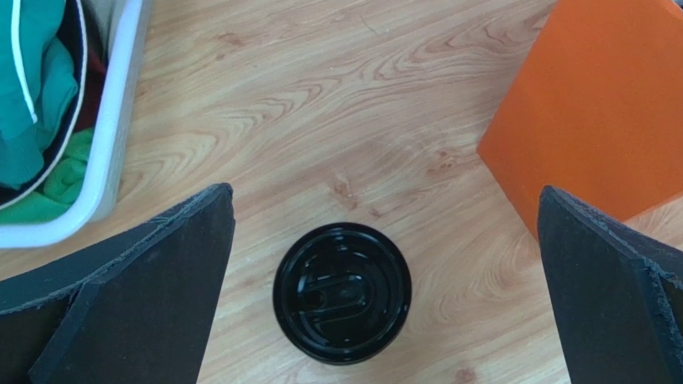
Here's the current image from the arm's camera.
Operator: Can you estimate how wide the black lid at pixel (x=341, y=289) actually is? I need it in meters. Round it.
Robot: about 0.09 meters
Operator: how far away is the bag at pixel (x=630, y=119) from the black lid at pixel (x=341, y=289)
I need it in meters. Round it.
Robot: about 0.21 meters
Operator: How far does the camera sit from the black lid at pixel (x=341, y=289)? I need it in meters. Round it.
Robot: about 0.37 meters
